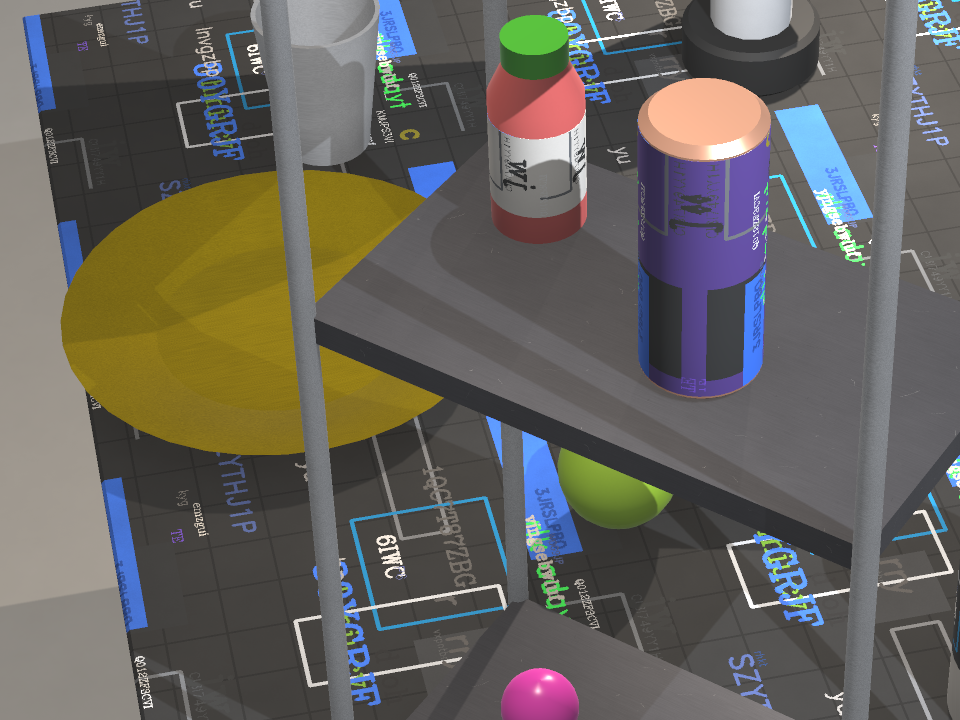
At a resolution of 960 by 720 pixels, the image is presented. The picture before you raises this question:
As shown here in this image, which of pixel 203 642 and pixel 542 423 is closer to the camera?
pixel 542 423

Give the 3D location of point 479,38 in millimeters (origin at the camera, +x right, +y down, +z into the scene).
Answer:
(0, -215, 2061)

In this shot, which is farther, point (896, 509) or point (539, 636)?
point (539, 636)

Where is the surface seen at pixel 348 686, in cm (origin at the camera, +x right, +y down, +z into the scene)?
(-6.4, 15.9, 150.3)

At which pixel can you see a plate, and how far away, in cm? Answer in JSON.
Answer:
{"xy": [222, 316], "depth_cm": 184.8}

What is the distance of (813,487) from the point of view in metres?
1.256

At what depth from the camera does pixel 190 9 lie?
2.099 metres

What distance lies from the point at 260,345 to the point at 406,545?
0.190 meters

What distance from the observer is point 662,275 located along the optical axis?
1257 millimetres

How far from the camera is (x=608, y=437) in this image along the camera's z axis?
128.3 centimetres

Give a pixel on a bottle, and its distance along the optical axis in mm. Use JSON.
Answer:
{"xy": [536, 134], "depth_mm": 1340}

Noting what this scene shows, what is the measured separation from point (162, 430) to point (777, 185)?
435 millimetres

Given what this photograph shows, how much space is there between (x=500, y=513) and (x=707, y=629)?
14.4 cm

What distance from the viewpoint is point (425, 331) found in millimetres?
1338

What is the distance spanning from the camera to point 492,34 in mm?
1402

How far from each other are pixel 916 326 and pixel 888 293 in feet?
0.654

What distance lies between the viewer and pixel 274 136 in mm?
1282

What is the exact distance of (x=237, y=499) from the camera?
1.734 metres
